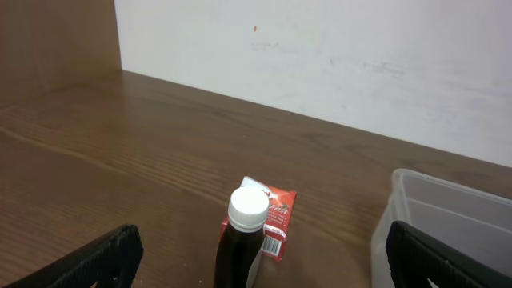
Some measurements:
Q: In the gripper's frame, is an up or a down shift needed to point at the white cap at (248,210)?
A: To aim directly at the white cap at (248,210), the end effector must shift, in its own frame, down.
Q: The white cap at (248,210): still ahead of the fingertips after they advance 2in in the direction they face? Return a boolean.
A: True
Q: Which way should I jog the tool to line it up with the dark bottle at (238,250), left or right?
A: Relative to the gripper, the dark bottle at (238,250) is on the left.
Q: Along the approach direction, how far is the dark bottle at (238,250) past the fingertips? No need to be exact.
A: The gripper's remaining advance to be level with the dark bottle at (238,250) is 7cm.
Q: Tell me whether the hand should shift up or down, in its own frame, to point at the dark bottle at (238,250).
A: In the tool frame, the vertical direction toward the dark bottle at (238,250) is down.
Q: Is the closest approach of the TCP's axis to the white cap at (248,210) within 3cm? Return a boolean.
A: False
